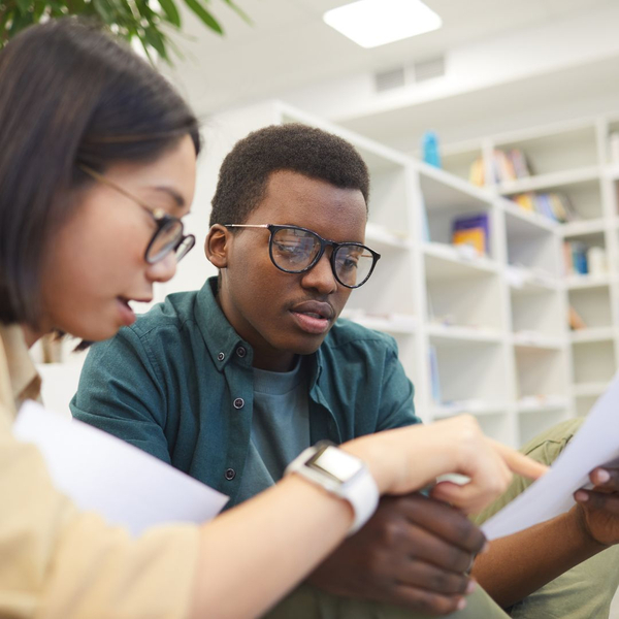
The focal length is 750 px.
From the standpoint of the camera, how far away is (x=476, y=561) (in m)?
1.03

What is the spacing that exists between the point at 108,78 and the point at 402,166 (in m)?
2.23

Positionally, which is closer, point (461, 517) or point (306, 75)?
point (461, 517)

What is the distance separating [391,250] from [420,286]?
0.17 m

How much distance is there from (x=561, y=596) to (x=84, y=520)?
0.87 m

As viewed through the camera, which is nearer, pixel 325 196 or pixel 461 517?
pixel 461 517

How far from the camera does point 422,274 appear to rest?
2848mm

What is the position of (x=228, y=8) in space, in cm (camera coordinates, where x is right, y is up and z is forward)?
(-50, 187, 469)

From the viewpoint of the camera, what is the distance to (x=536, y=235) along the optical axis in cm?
463

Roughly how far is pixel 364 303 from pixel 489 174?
277 cm

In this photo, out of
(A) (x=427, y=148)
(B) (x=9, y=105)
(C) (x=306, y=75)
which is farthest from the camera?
(C) (x=306, y=75)

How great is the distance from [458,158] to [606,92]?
1.15 m

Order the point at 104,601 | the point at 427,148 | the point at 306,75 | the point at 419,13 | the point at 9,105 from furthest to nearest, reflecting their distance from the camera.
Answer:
the point at 306,75, the point at 419,13, the point at 427,148, the point at 9,105, the point at 104,601

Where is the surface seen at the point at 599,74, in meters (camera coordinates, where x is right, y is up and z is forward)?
(2.00, 1.61, 5.19)

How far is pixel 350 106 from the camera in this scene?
568 centimetres

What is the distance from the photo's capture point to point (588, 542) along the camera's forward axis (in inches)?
38.9

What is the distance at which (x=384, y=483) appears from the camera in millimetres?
631

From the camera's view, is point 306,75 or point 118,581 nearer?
point 118,581

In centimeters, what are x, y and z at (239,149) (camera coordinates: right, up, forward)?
(-12, 28, 134)

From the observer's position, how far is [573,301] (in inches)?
213

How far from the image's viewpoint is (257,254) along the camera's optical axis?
121cm

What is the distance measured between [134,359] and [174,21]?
88 centimetres

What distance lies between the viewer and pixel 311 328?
46.9 inches
